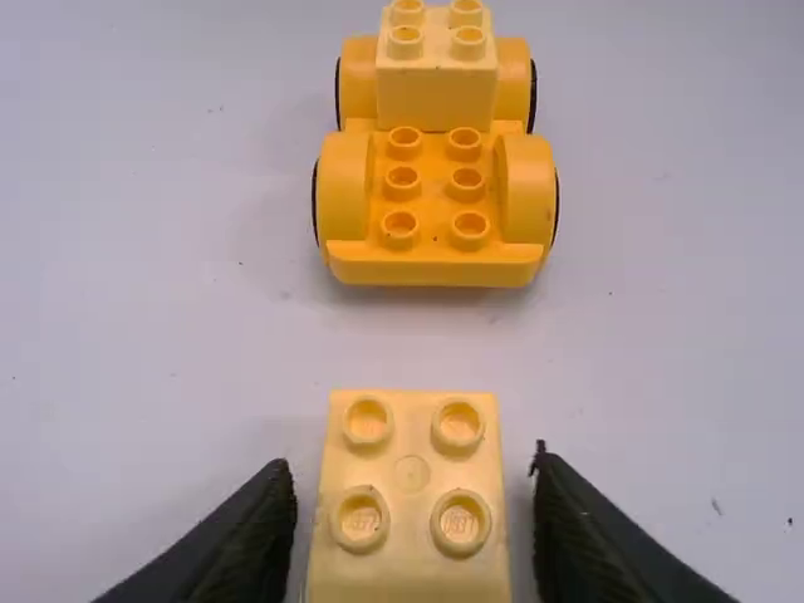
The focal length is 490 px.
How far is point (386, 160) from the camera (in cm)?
12.6
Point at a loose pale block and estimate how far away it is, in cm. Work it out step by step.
Location: (411, 501)
Edge pixels: (318, 496), (504, 496)
Size in the image = 504 - 318 = 186 px
Real size ≈ 3.1 cm
Depth = focal length · real size / size in the image = 490 · 3.1 / 186 = 8.2 cm
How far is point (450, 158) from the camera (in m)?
0.128
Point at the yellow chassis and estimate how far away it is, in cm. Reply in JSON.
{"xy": [435, 200], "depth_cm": 12.0}
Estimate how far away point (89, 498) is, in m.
0.101
